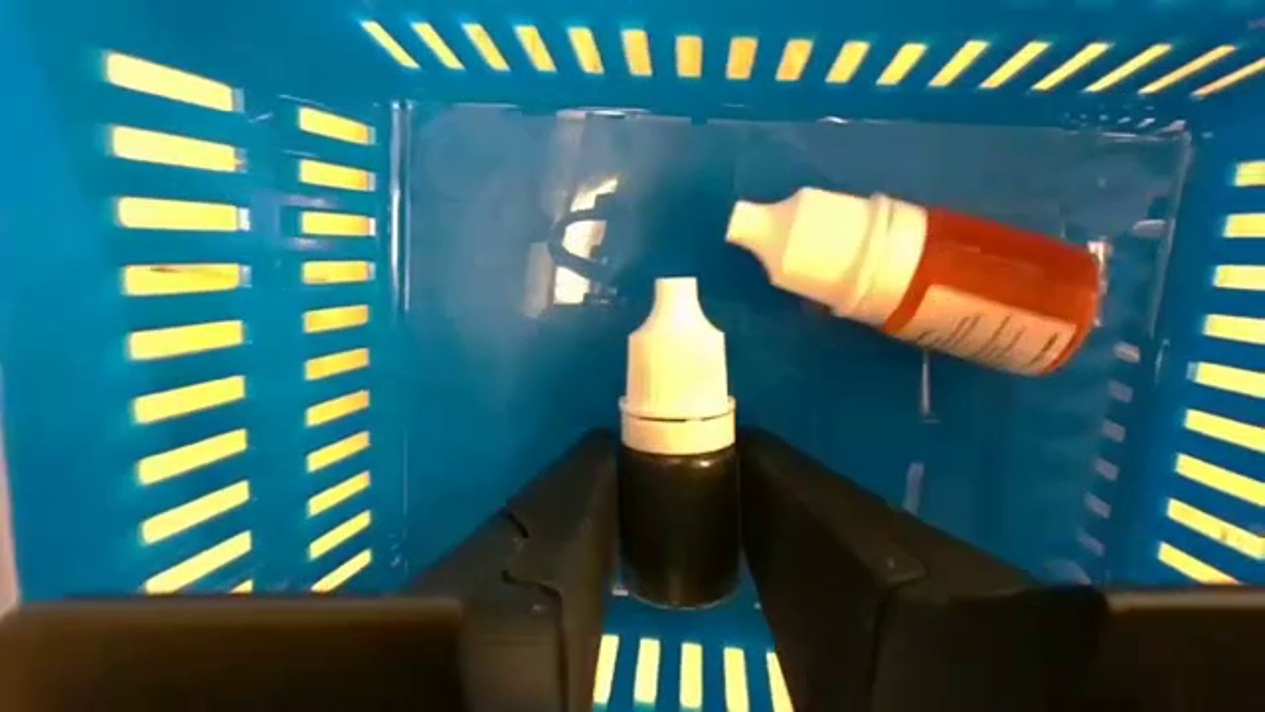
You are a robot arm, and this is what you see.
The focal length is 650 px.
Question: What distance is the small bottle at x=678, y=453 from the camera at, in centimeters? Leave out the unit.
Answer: 9.4

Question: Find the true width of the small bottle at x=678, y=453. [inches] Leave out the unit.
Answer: 0.7

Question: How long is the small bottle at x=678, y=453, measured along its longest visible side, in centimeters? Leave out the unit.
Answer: 4.9

